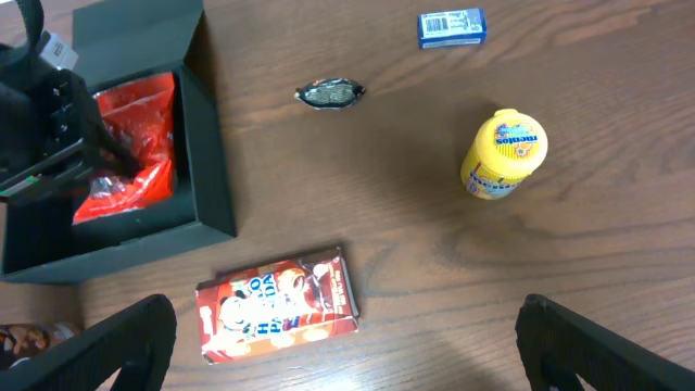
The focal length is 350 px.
Tell me how much farther the gripper must advance to line up with the yellow bottle. Reply in plain English.
Looking down the gripper's axis, the fingertips are behind the yellow bottle by 20.4 cm.
Looking at this frame, how far are the fingertips from the red snack bag near (278, 305)? Reply in plain English.
Measured from the fingertips, the red snack bag near (278, 305) is 23.8 cm away.
How far across, left or right, is the yellow bottle from the jaws? Reply in plain English.
The left/right gap between the gripper fingers and the yellow bottle measures 13.2 cm to the right.
